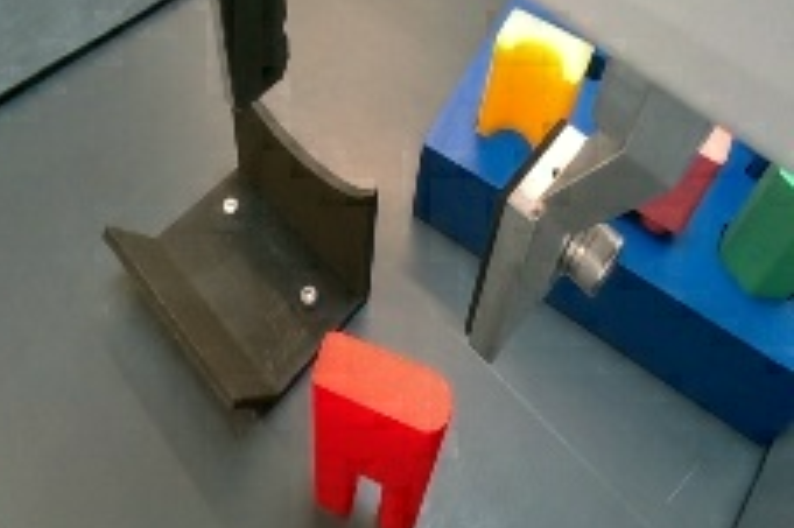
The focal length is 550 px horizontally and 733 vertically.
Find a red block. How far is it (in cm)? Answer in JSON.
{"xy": [383, 417], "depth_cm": 20.2}
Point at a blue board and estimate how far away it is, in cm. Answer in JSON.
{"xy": [669, 305], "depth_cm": 29.2}
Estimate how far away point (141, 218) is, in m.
0.37
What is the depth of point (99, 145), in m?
0.40
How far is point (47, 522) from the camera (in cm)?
28.0
